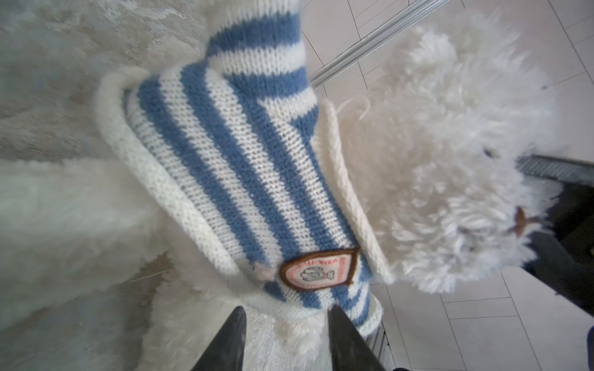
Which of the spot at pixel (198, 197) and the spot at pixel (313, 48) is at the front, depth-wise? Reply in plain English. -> The spot at pixel (198, 197) is nearer.
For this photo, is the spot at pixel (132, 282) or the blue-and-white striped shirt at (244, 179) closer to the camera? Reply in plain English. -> The blue-and-white striped shirt at (244, 179) is closer to the camera.
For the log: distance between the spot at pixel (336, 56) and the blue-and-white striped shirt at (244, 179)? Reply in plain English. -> Around 738 mm.
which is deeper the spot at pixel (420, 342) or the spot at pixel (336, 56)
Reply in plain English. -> Farther: the spot at pixel (336, 56)
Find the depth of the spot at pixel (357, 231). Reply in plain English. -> Roughly 86 mm from the viewpoint.
